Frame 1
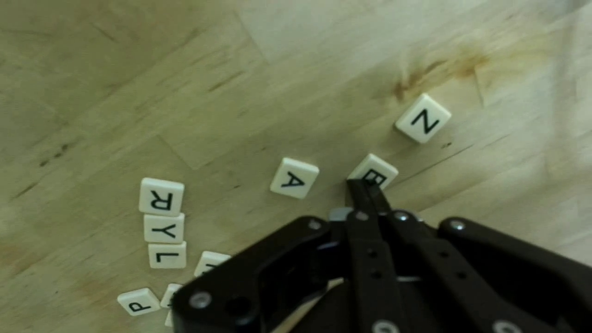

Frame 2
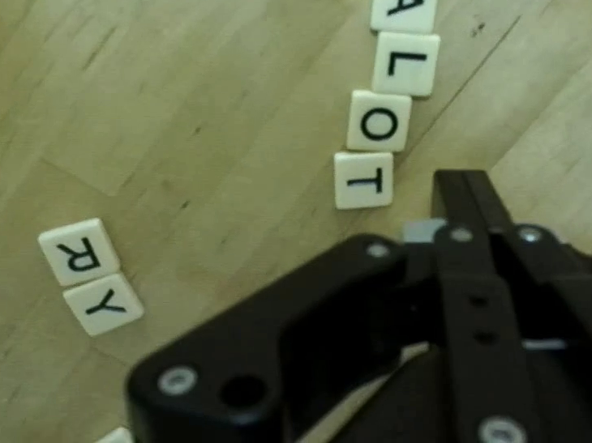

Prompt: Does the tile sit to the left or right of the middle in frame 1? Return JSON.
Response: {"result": "right"}

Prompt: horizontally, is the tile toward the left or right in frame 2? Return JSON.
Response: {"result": "right"}

